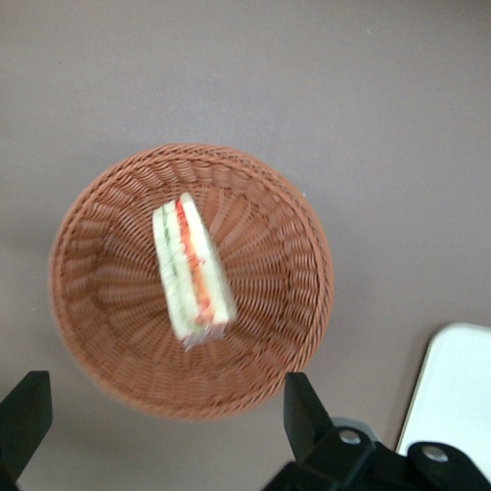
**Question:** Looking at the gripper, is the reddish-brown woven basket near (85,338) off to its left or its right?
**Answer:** Left, I think.

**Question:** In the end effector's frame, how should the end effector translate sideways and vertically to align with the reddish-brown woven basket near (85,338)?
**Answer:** Go 4.4 inches left and 3.4 inches down.

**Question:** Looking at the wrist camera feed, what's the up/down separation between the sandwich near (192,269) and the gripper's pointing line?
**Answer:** Approximately 0.1 inches up.

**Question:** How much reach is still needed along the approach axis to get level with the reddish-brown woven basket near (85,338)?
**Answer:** 10.2 inches or so.

